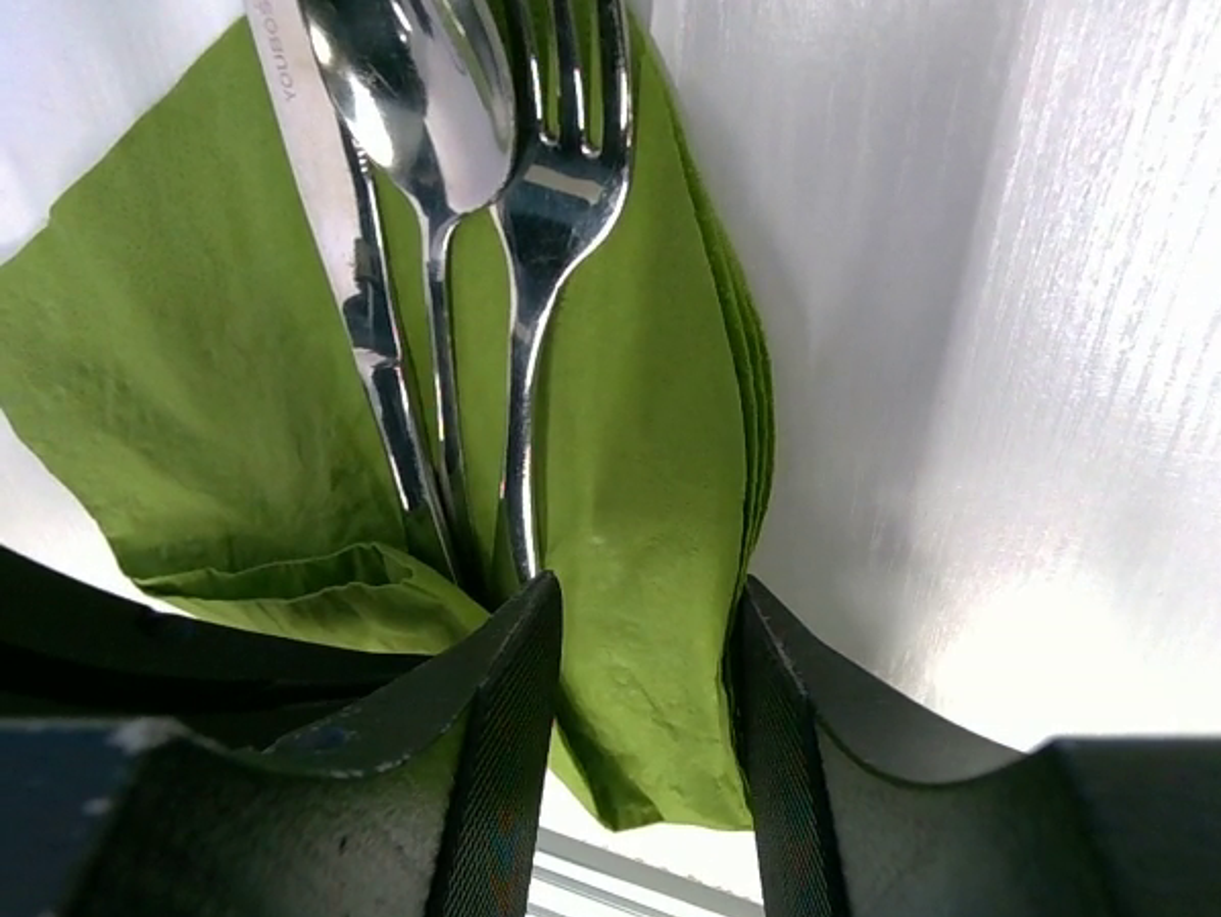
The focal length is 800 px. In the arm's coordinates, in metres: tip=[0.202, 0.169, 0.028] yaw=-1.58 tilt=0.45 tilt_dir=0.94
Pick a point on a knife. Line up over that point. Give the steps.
Knife: at (333, 178)
Spot straight below the gripper: (666, 544)
Gap right in the image ≈ -0.063 m
Gap up in the image ≈ 0.064 m
Image right, in the arm's axes = (cos(yaw), sin(yaw)) = (cos(-1.58), sin(-1.58)) = (-0.009, -1.000)
Image up, in the arm's axes = (-sin(yaw), cos(yaw)) = (1.000, -0.009)
Move = gap right · image right + gap up · image up = -0.063 · (-0.009, -1.000) + 0.064 · (1.000, -0.009) = (0.065, 0.062) m
Target = tip + move = (0.202, 0.169) + (0.065, 0.062) = (0.267, 0.231) m
Distance to move = √(0.065² + 0.062²) = 0.090 m
Lined up before the move (within 0.02 m)? 0.090 ≥ 0.02, so no
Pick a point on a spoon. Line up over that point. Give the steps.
Spoon: at (415, 70)
Spot straight below the gripper: (666, 544)
Gap right in the image ≈ -0.037 m
Gap up in the image ≈ 0.084 m
Image right, in the arm's axes = (cos(yaw), sin(yaw)) = (cos(-1.58), sin(-1.58)) = (-0.009, -1.000)
Image up, in the arm's axes = (-sin(yaw), cos(yaw)) = (1.000, -0.009)
Move = gap right · image right + gap up · image up = -0.037 · (-0.009, -1.000) + 0.084 · (1.000, -0.009) = (0.084, 0.036) m
Target = tip + move = (0.202, 0.169) + (0.084, 0.036) = (0.286, 0.205) m
Distance to move = √(0.084² + 0.036²) = 0.091 m
Lined up before the move (within 0.02 m)? 0.091 ≥ 0.02, so no
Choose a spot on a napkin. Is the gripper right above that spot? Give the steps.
Napkin: at (178, 382)
Spot straight below the gripper: (666, 544)
Gap right in the image ≈ -0.120 m
Gap up in the image ≈ 0.013 m
Image right, in the arm's axes = (cos(yaw), sin(yaw)) = (cos(-1.58), sin(-1.58)) = (-0.009, -1.000)
Image up, in the arm's axes = (-sin(yaw), cos(yaw)) = (1.000, -0.009)
Move = gap right · image right + gap up · image up = -0.120 · (-0.009, -1.000) + 0.013 · (1.000, -0.009) = (0.014, 0.120) m
Target = tip + move = (0.202, 0.169) + (0.014, 0.120) = (0.216, 0.289) m
Distance to move = √(0.014² + 0.120²) = 0.121 m
Lined up (within 0.02 m)? 0.121 ≥ 0.02, so no
